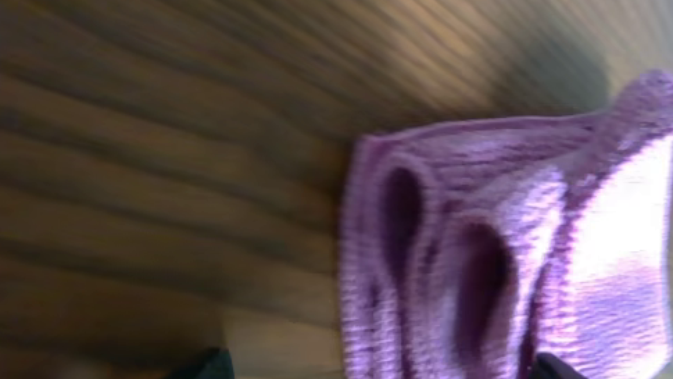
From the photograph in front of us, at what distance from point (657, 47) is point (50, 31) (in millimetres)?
288

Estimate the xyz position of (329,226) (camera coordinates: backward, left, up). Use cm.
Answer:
(-11.9, 0.2, -1.0)

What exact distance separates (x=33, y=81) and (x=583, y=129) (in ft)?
0.415

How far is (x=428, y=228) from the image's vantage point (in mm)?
101

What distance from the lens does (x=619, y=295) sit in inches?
5.41

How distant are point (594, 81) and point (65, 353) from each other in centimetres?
22.2

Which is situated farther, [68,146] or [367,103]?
[367,103]

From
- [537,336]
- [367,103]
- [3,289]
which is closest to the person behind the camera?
[3,289]

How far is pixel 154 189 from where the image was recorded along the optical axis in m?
0.094

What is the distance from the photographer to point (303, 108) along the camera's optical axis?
11.3 cm

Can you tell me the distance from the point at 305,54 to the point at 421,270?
0.059 metres

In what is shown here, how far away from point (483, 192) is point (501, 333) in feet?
0.106

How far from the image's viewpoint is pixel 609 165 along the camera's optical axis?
10.1 cm

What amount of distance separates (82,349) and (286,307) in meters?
0.044

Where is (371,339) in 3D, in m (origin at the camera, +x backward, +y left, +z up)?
(-0.118, -0.009, -0.040)

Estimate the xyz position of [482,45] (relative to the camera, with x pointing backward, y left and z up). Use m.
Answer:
(-0.152, -0.050, 0.049)

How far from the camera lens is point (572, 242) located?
99 millimetres

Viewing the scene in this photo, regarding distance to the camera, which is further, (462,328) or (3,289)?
(462,328)

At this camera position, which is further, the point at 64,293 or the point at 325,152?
the point at 325,152

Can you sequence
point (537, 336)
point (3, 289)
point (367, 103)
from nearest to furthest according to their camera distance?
point (3, 289)
point (537, 336)
point (367, 103)

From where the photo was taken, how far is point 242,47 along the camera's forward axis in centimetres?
10.3

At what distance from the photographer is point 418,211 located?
0.113 meters

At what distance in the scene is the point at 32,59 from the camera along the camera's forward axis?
8.2cm
